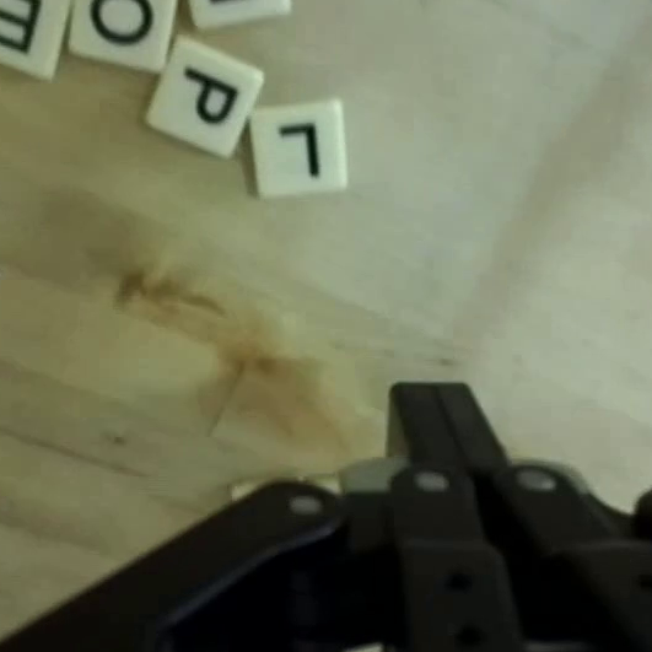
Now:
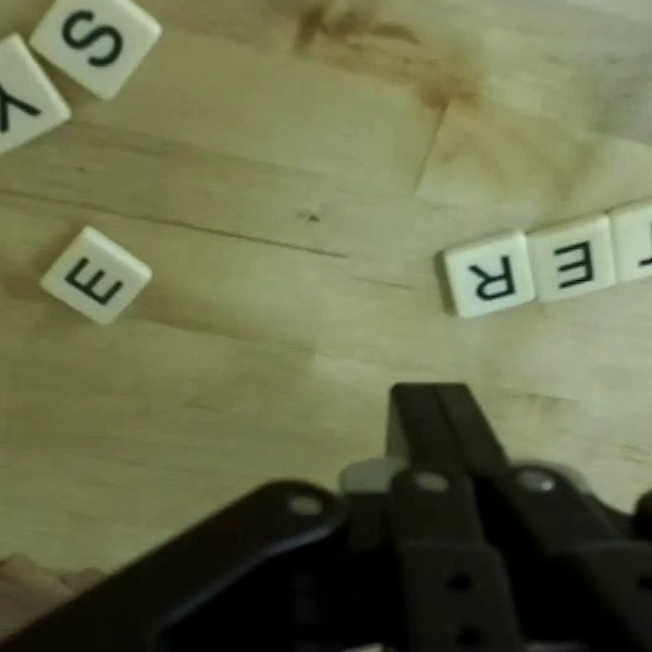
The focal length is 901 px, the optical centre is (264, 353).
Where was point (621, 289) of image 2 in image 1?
hidden
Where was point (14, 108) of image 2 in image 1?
out of view
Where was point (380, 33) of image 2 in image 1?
[190, 301]
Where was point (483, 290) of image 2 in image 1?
hidden
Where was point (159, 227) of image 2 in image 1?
out of view
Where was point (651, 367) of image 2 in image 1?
hidden
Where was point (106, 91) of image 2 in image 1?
out of view
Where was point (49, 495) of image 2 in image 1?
out of view
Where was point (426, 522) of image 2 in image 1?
on the gripper
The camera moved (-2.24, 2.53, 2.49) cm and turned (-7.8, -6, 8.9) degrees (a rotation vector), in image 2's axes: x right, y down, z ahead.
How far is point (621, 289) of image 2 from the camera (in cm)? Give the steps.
Match in image 1: hidden, so can't triangulate
Depth ≈ 21.8 cm
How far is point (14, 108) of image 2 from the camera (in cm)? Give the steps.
Match in image 1: out of view, so can't triangulate
Depth ≈ 18.1 cm
